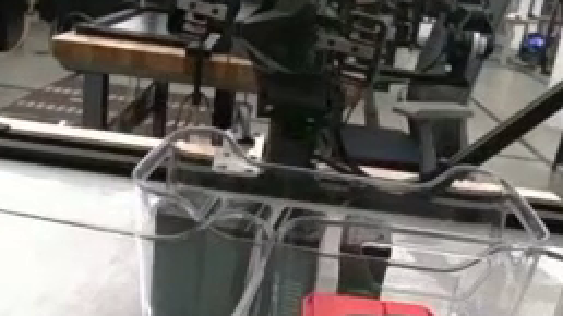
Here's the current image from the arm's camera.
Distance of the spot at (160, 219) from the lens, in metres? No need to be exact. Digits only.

0.4

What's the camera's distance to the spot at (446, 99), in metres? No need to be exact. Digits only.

2.0

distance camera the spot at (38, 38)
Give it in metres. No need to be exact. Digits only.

5.3

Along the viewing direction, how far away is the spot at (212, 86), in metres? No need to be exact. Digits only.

1.7

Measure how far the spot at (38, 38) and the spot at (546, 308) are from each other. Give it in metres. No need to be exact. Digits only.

5.3

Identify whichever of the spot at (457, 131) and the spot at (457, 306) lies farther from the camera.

spot at (457, 131)

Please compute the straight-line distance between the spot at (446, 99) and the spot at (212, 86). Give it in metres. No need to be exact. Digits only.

0.7

